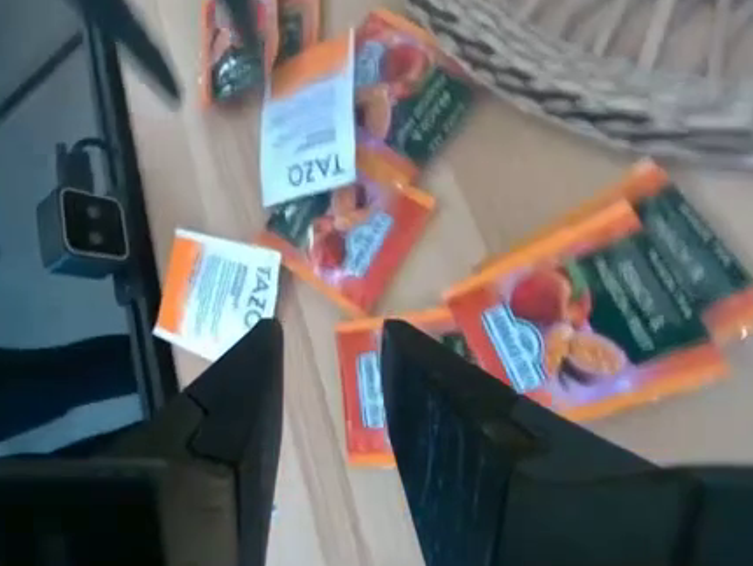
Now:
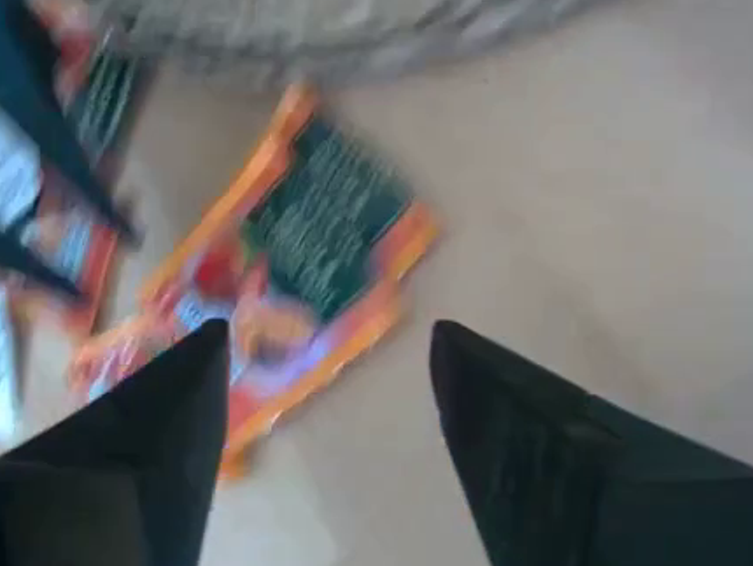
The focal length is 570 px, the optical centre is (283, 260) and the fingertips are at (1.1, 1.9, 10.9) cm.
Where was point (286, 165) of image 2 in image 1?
[630, 224]
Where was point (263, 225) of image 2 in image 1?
[593, 268]
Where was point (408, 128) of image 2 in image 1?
out of view
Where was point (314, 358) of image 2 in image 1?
[619, 388]
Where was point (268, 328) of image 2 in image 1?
[576, 355]
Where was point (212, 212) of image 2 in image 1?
[538, 244]
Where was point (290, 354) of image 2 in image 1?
[594, 381]
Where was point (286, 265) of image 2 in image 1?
[610, 307]
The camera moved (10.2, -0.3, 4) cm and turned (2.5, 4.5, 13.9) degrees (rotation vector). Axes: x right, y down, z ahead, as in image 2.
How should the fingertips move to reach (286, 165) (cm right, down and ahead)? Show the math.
Match in image 1: (630, 224)
Lens distortion: small
Corrected for the turn = (630, 224) rotated by (-2.5, -4.5, -13.9) degrees = (556, 176)
Disparity in x = 556 - 286 = 270 px
Pixels from centre = 556 - 283 = 273 px
Depth = (focal length * move right - pixels from centre * move ahead) / disparity = (570 * 10.2 - 273 * 4) / 270 = (5814 - 1092) / 270 = 4722 / 270 = 17.5 cm
Right of the camera = (x - centre x) * depth / focal length = (286 - 283) * 17.5 / 570 = 0.1 cm
Down from the camera = (y - centre y) * depth / focal length = (165 - 260) * 17.5 / 570 = -2.9 cm
From the fingertips = (right, down, depth) - fingertips = (0.1, -2.9, 17.5) - (1.1, 1.9, 10.9) = (-1.0, -4.8, 6.6) cm
Between the fingers? no
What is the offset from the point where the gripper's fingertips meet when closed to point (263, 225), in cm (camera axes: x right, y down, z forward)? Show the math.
Match in image 1: (593, 268)
Lens distortion: small
Corrected for the turn = (593, 268) rotated by (-2.5, -4.5, -13.9) degrees = (533, 225)
Disparity in x = 533 - 263 = 270 px
Pixels from centre = 533 - 283 = 250 px
Depth = (focal length * move right - pixels from centre * move ahead) / disparity = (570 * 10.2 - 250 * 4) / 270 = (5814 - 1000) / 270 = 4814 / 270 = 17.8 cm
Right of the camera = (x - centre x) * depth / focal length = (263 - 283) * 17.8 / 570 = -0.6 cm
Down from the camera = (y - centre y) * depth / focal length = (225 - 260) * 17.8 / 570 = -1.1 cm
From the fingertips = (right, down, depth) - fingertips = (-0.6, -1.1, 17.8) - (1.1, 1.9, 10.9) = (-1.7, -3.0, 6.9) cm
Between the fingers? no
